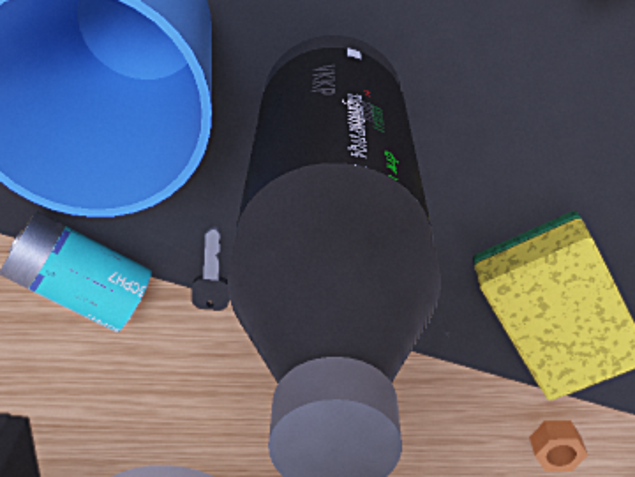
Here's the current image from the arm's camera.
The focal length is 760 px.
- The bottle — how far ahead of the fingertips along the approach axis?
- 0.090 m in the pointing direction.
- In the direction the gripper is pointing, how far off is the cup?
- Looks like 0.216 m.
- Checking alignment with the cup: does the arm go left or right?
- Left for the cup.
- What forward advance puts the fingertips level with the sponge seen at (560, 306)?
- Close to 0.219 m.
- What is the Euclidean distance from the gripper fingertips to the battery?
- That's about 0.274 m.
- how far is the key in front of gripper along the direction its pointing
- Roughly 0.238 m.
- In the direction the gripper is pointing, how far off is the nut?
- That'd be 0.245 m.
